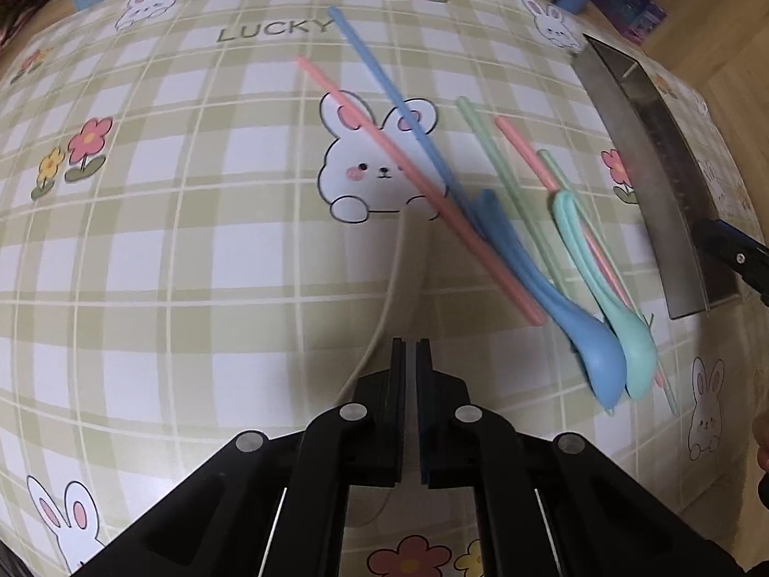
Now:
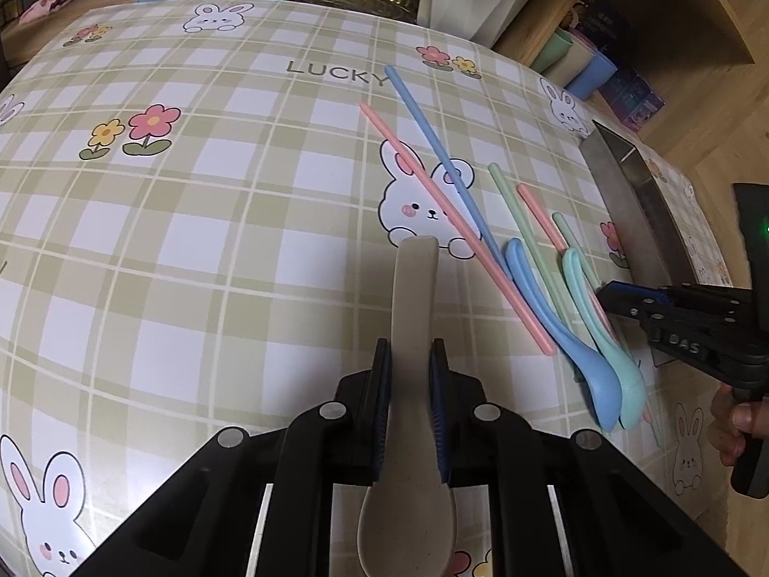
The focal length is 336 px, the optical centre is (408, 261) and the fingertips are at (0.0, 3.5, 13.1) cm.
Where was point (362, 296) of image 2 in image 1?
[304, 287]
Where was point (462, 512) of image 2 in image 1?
[437, 508]
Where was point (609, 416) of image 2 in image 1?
[610, 390]
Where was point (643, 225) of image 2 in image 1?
[650, 151]
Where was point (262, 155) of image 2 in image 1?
[190, 146]
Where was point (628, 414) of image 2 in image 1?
[636, 382]
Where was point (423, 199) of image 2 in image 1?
[373, 155]
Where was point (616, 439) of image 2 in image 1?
[621, 415]
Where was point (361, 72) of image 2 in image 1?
[300, 21]
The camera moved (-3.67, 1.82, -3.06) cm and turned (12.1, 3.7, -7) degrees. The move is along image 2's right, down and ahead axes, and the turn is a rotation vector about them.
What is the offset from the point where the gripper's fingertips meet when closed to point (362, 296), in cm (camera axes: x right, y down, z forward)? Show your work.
Same point in image 1: (304, 287)
Lens distortion: small
Without the rotation = (304, 287) rotated by (-12.1, -3.7, 7) degrees = (268, 347)
Parallax in x = 268 - 362 = -94 px
Pixels from centre = 268 - 408 = -140 px
Depth = (focal length × move right - pixels from centre × move ahead) / parallax = (336 × (-3.67) - (-140) × (-3.06)) / (-94) = (-1233.12 - 428.4) / (-94) = -1661.52 / (-94) = 17.7 cm
Right of the camera = (x - centre x) × depth / focal length = (362 - 408) × 17.7 / 336 = -2.4 cm
Down from the camera = (y - centre y) × depth / focal length = (296 - 261) × 17.7 / 336 = 1.8 cm
Offset = (right, down, depth) - fingertips = (-2.4, 1.8, 17.7) - (0.0, 3.5, 13.1) = (-2.4, -1.7, 4.6) cm
Between the fingers? no
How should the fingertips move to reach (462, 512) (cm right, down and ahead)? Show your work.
Same point in image 1: (437, 508)
Lens distortion: large, but it mostly cancels out here
Without the rotation = (437, 508) rotated by (-12.1, -3.7, 7) degrees = (377, 640)
Parallax in y = 640 - 512 = 128 px
Pixels from centre = 640 - 261 = 379 px
Depth = (focal length × move down - pixels from centre × move ahead) / parallax = (336 × 1.82 - 379 × (-3.06)) / 128 = (611.52 - (-1159.74)) / 128 = 1771.26 / 128 = 13.8 cm
Right of the camera ≈ 2.8 cm
Down from the camera ≈ 13.1 cm
Offset = (right, down, depth) - fingertips = (2.8, 13.1, 13.8) - (0.0, 3.5, 13.1) = (2.8, 9.6, 0.7) cm
Between the fingers? no
